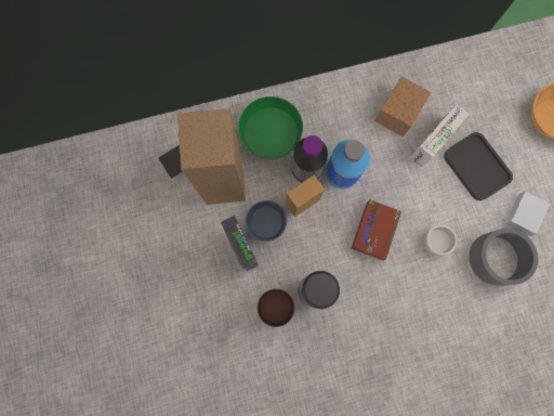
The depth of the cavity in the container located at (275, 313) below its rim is 7.5 cm.
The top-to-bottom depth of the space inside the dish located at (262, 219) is 1.5 cm.
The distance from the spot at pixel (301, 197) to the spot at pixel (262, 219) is 10.1 cm.
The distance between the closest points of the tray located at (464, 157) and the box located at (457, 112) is 1.4 cm.
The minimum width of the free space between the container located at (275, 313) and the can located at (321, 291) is 1.3 cm.
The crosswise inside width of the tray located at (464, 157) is 7.0 cm.
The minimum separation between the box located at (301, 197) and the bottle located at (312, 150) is 0.6 cm.
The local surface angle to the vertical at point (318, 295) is 90°.
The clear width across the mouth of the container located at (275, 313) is 5.4 cm.
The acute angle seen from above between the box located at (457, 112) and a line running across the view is 49°.
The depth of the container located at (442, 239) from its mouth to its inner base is 1.8 cm.
